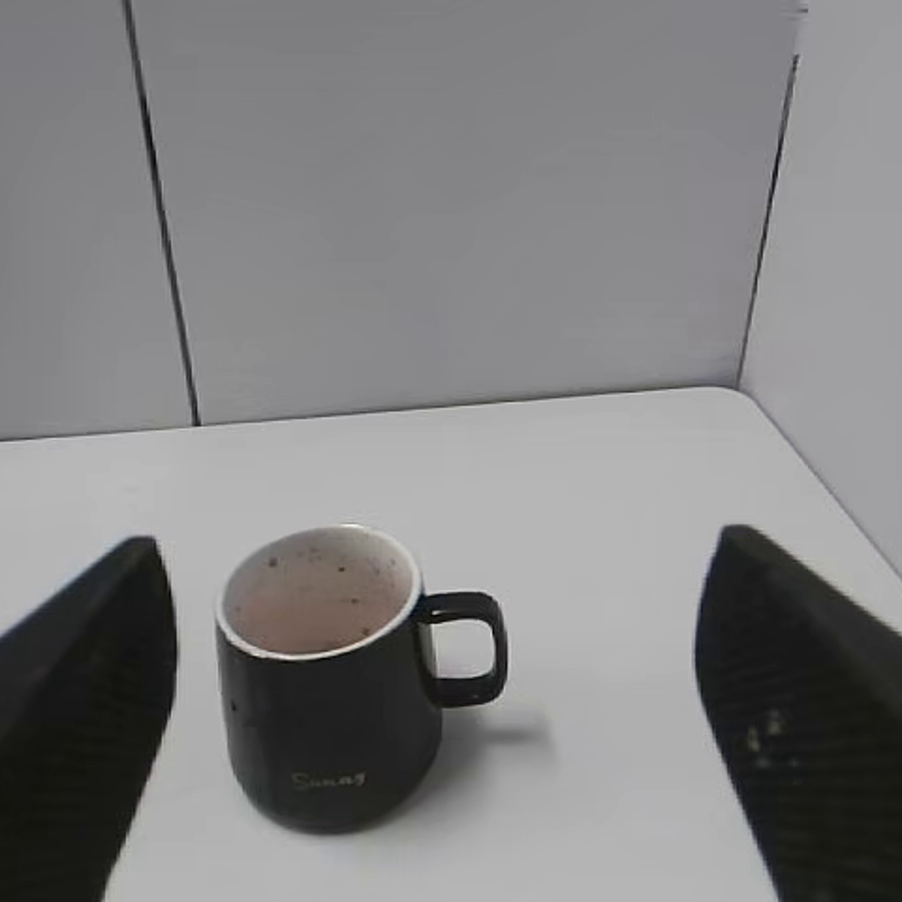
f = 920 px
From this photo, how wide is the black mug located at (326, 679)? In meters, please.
0.11 m
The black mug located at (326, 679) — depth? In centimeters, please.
32 cm
